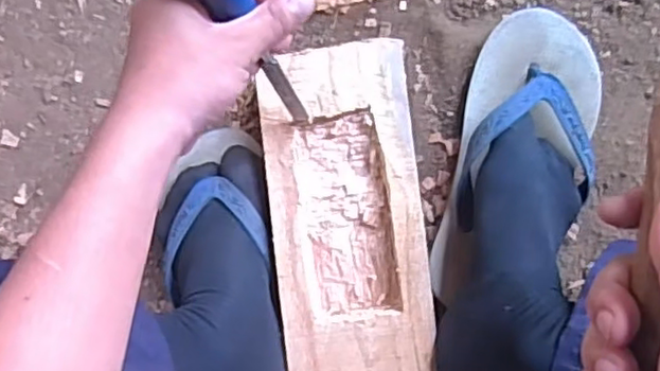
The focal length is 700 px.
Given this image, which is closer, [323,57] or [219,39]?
[219,39]

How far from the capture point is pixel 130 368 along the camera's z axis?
0.444 metres

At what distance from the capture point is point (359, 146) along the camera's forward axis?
549mm

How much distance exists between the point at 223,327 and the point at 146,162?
0.194 metres

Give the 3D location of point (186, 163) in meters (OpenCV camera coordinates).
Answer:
(-0.119, -0.018, 0.585)

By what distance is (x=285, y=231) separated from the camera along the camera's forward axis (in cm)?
53.8

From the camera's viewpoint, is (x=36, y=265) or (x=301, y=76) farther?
(x=301, y=76)

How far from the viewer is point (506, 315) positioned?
46.9 centimetres

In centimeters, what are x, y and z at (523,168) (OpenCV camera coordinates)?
(14.2, -1.3, 51.0)

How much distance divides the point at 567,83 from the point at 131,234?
37.3cm

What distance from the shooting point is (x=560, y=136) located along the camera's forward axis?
533 millimetres

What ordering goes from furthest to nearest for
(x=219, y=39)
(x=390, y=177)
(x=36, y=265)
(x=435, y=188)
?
(x=435, y=188) > (x=390, y=177) > (x=219, y=39) > (x=36, y=265)

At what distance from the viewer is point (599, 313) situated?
10.41 inches

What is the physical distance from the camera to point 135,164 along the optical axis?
0.328m

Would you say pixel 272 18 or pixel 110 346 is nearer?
pixel 110 346

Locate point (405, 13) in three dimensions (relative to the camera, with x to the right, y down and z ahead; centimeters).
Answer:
(6.3, -14.4, 58.8)

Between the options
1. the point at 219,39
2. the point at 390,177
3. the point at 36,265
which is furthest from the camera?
the point at 390,177

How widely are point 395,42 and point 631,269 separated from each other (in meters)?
0.320

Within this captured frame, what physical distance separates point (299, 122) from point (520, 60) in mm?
182

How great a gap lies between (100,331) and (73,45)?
0.385 m

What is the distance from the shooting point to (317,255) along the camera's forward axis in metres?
0.553

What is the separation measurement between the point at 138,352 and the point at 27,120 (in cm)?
27.6

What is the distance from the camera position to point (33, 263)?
296 mm
